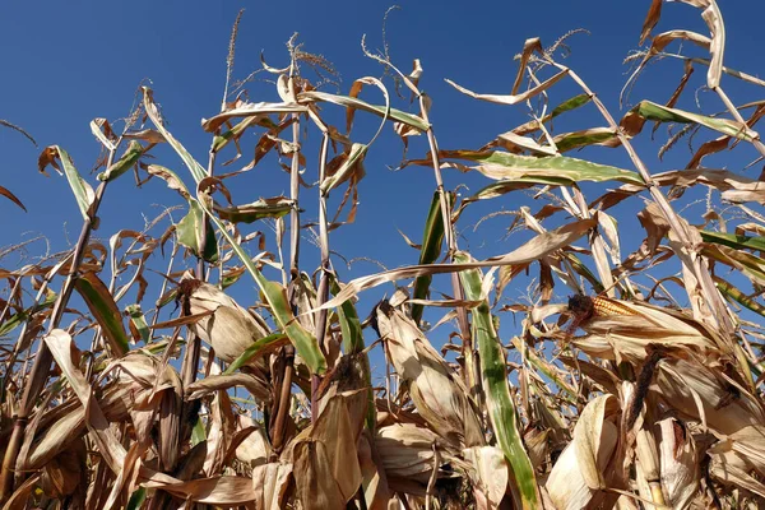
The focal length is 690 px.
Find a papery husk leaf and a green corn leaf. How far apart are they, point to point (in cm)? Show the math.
Papery husk leaf: at (429, 379), depth ≈ 111.9 cm
Green corn leaf: at (277, 305), depth ≈ 121.0 cm
Gap in the image plane ≈ 28.4 cm
Depth gap = 121.0 − 111.9 = 9.1 cm
Distance = √(gap in the image plane² + depth gap²) = √(28.4² + 9.1²) = 29.8 cm
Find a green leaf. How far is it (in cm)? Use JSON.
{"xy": [542, 166], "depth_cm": 131.5}
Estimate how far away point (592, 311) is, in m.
1.127
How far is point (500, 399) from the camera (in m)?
1.095
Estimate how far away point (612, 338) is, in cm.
110.0
